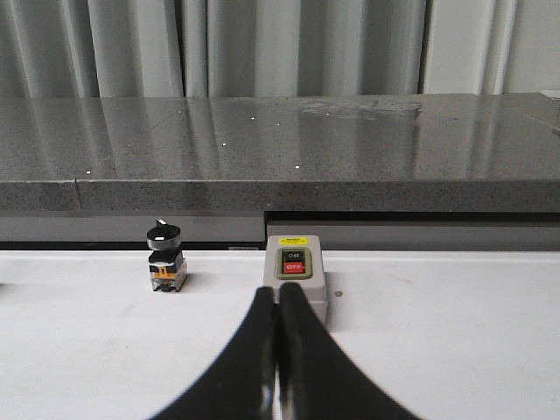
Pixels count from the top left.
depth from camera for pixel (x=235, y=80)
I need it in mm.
1134 millimeters
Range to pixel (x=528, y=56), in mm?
1038 millimeters
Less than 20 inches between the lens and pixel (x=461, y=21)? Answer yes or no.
no
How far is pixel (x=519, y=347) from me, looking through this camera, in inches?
14.7 inches
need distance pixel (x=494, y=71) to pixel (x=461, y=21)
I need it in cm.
14.6 centimeters
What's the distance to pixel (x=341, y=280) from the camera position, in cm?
47.6 centimeters
